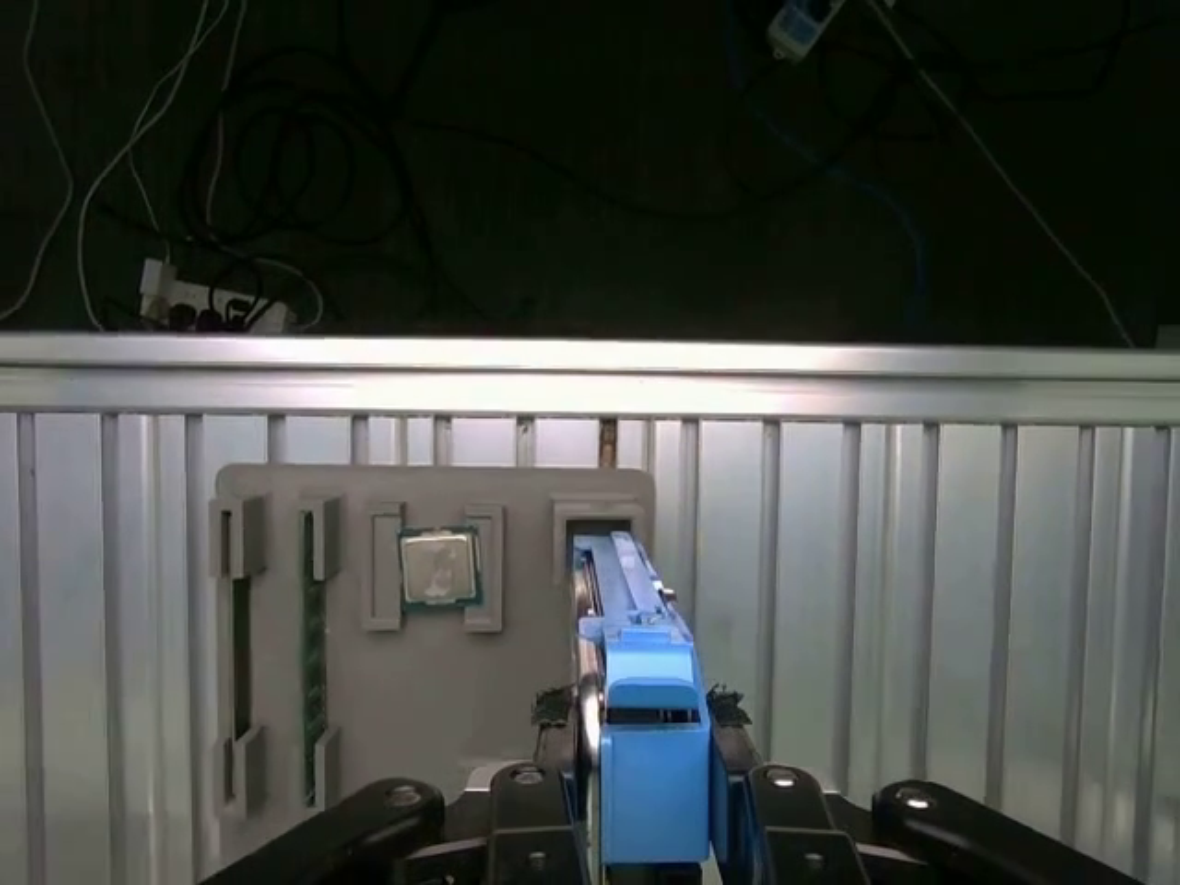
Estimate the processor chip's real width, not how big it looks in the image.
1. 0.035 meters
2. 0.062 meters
1. 0.035 meters
